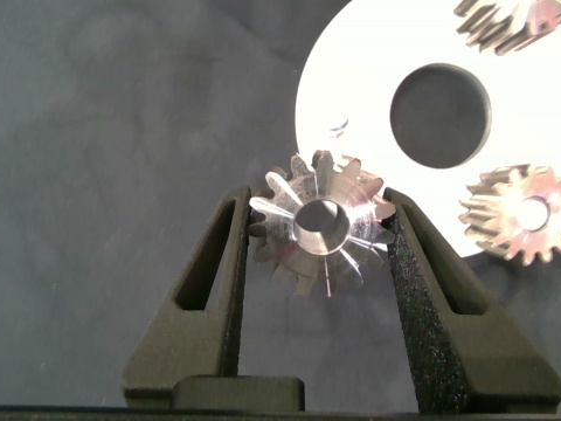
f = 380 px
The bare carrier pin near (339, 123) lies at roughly 18.1 cm from the camera.
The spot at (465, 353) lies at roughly 6.8 cm from the camera.
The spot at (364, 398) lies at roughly 20.1 cm from the camera.
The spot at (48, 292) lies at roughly 20.0 cm from the camera.
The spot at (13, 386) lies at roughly 20.5 cm from the camera.
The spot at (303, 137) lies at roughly 18.3 cm from the camera.
